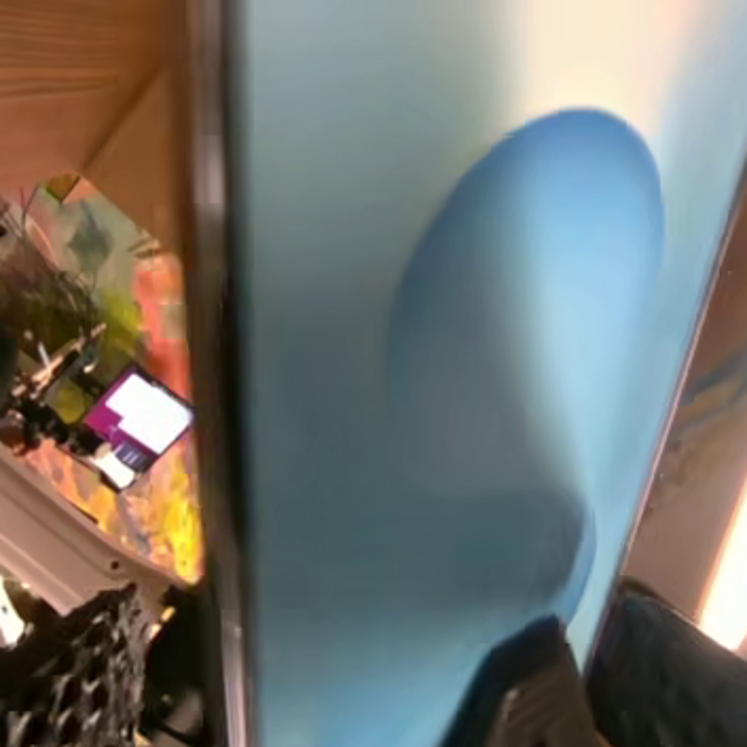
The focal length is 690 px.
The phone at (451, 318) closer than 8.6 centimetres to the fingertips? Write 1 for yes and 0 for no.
1
